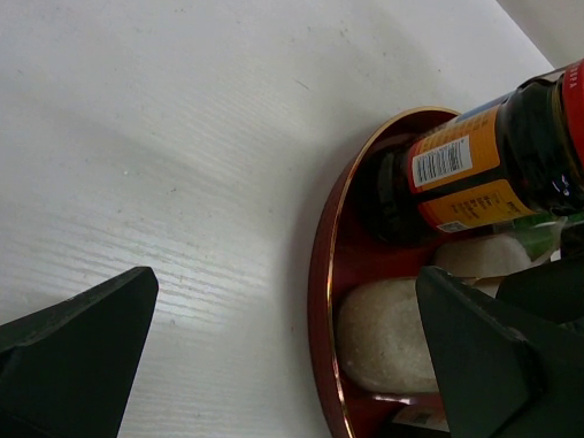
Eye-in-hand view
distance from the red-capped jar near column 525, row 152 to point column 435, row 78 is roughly 20.8 centimetres
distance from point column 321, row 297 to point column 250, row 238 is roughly 4.7 centimetres
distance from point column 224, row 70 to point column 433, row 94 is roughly 20.5 centimetres
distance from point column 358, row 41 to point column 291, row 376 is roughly 23.6 centimetres
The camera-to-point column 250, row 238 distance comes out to 23.1 centimetres.
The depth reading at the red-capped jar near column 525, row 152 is 19.7 centimetres.
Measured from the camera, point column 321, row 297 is 22.9 centimetres away.
